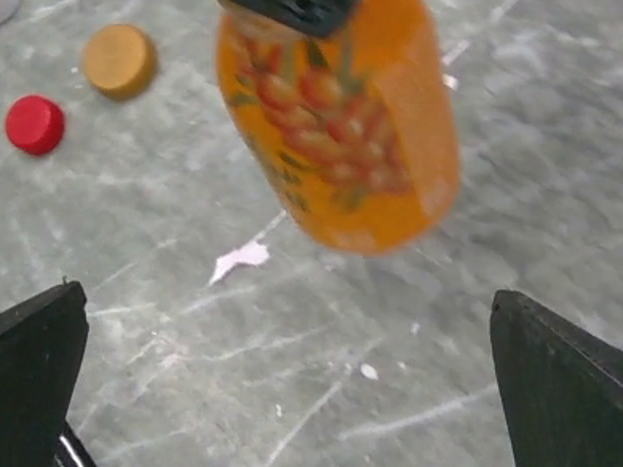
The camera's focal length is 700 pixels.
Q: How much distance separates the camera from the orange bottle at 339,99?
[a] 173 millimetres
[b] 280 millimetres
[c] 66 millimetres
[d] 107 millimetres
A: [a] 173 millimetres
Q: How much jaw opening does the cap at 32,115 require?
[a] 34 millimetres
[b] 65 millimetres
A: [a] 34 millimetres
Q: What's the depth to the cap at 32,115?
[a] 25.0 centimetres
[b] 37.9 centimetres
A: [b] 37.9 centimetres
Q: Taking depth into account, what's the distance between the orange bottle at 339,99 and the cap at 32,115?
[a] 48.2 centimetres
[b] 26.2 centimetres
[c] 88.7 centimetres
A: [b] 26.2 centimetres
